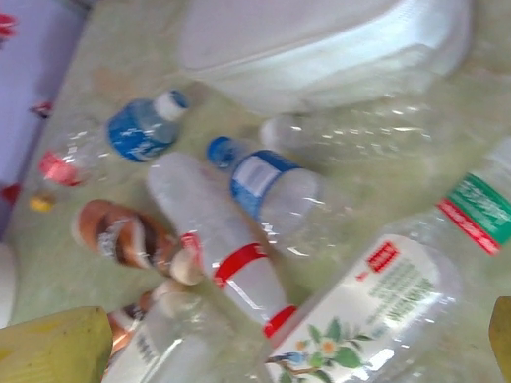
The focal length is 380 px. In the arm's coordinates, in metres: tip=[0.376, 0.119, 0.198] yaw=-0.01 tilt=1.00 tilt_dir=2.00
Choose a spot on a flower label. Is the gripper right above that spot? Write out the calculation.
Flower label: at (386, 290)
Spot straight below the gripper: (466, 332)
Error right in the image ≈ -0.023 m
Error up in the image ≈ 0.021 m
Image right, in the arm's axes = (cos(yaw), sin(yaw)) = (cos(-0.01), sin(-0.01)) = (1.000, -0.010)
Image up, in the arm's axes = (-sin(yaw), cos(yaw)) = (0.010, 1.000)
Move = error right · image right + error up · image up = -0.023 · (1.000, -0.010) + 0.021 · (0.010, 1.000) = (-0.023, 0.021) m
New position = tip + move = (0.376, 0.119) + (-0.023, 0.021) = (0.353, 0.140) m
Distance to move = √((-0.023)² + 0.021²) = 0.031 m
Lined up (within 0.02 m)? 0.031 ≥ 0.02, so no
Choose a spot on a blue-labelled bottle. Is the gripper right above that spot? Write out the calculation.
Blue-labelled bottle: at (301, 214)
Spot straight below the gripper: (466, 332)
Error right in the image ≈ -0.082 m
Error up in the image ≈ 0.078 m
Image right, in the arm's axes = (cos(yaw), sin(yaw)) = (cos(-0.01), sin(-0.01)) = (1.000, -0.010)
Image up, in the arm's axes = (-sin(yaw), cos(yaw)) = (0.010, 1.000)
Move = error right · image right + error up · image up = -0.082 · (1.000, -0.010) + 0.078 · (0.010, 1.000) = (-0.081, 0.079) m
New position = tip + move = (0.376, 0.119) + (-0.081, 0.079) = (0.295, 0.198) m
Distance to move = √((-0.081)² + 0.079²) = 0.113 m
Lined up (within 0.02 m)? 0.113 ≥ 0.02, so no
